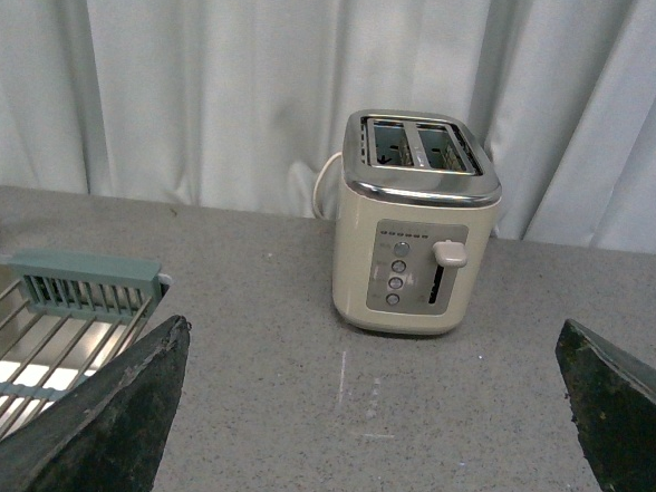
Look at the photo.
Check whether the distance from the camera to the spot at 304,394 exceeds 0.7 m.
No
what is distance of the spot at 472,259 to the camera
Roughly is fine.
The depth is 0.42 m.
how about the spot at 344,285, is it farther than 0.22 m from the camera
Yes
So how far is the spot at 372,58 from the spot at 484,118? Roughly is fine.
roughly 0.18 m
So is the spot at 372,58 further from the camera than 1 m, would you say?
No
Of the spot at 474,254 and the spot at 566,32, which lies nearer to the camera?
Going with the spot at 474,254.
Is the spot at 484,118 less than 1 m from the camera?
Yes
